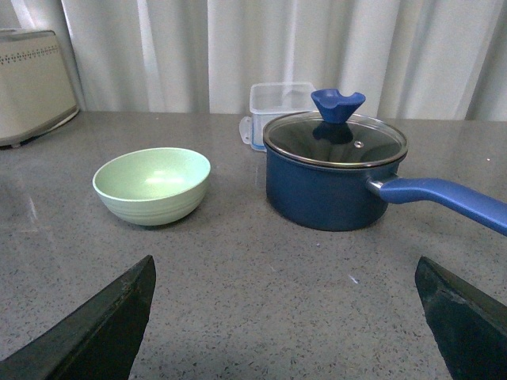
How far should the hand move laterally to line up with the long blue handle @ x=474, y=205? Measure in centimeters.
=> 16.4 cm right
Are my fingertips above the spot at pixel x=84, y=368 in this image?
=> yes
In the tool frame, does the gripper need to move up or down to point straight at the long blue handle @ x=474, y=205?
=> down
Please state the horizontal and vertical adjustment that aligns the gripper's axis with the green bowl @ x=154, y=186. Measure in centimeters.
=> 14.6 cm left, then 13.8 cm down
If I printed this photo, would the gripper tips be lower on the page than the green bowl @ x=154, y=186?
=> yes
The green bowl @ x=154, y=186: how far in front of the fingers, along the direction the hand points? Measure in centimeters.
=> 30.3 cm
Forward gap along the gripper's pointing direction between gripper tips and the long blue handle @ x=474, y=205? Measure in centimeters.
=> 13.2 cm
